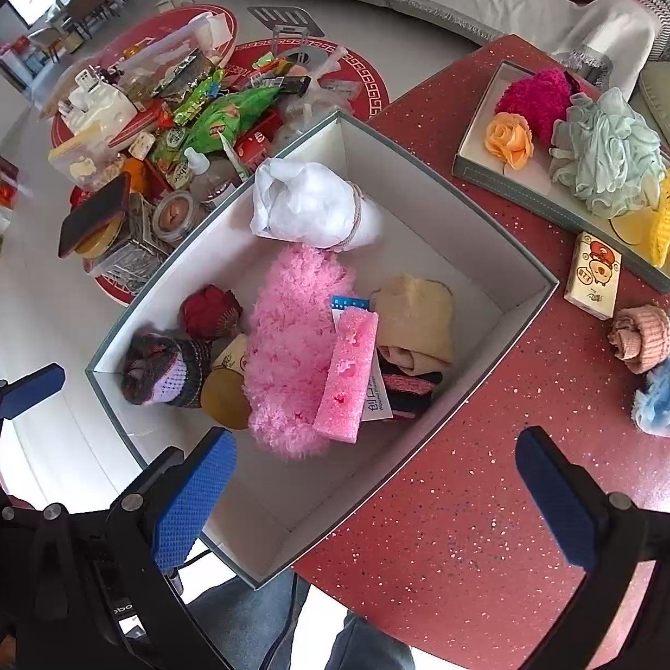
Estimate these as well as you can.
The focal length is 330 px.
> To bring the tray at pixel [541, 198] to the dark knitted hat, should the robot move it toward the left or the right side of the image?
left
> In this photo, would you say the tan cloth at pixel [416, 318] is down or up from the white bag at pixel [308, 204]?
down
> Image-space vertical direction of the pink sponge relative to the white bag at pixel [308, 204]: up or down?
down
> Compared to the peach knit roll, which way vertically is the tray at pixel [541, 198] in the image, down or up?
up
